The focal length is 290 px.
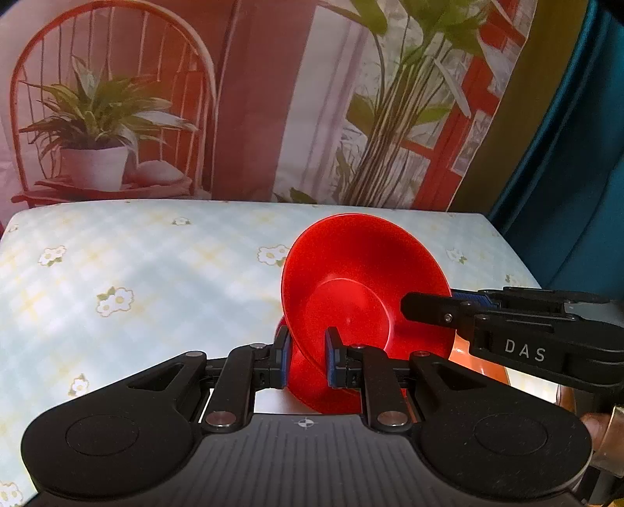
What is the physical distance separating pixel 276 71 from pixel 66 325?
436 mm

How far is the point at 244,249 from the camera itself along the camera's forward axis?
375mm

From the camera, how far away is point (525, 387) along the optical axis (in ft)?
0.972

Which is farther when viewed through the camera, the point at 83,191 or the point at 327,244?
the point at 83,191

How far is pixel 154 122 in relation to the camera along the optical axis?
1.250 ft

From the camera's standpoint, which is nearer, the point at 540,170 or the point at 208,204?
the point at 208,204

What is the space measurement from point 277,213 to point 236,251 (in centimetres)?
11.0

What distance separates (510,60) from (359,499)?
0.664m

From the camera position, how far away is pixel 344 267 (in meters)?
0.210

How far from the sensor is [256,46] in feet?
1.083

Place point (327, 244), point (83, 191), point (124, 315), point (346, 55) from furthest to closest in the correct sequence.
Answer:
point (83, 191) > point (346, 55) > point (124, 315) > point (327, 244)

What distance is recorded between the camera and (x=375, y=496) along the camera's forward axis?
0.123 feet

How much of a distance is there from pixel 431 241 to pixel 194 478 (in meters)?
0.514

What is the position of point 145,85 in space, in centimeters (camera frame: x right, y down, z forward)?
(-24.3, -27.1, 33.1)

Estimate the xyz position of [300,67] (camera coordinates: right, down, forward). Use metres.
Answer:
(-0.007, -0.296, 0.368)

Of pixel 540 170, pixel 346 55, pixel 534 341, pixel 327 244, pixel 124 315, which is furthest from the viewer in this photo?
pixel 540 170

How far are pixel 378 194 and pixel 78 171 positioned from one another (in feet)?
1.936

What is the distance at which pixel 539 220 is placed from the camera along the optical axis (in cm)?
51.8

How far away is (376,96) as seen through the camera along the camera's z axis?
41.7cm

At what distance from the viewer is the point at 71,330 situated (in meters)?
0.232

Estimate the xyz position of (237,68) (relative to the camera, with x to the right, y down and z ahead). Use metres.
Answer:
(-0.099, -0.288, 0.350)

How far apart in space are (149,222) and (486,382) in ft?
1.373

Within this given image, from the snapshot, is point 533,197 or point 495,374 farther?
point 533,197
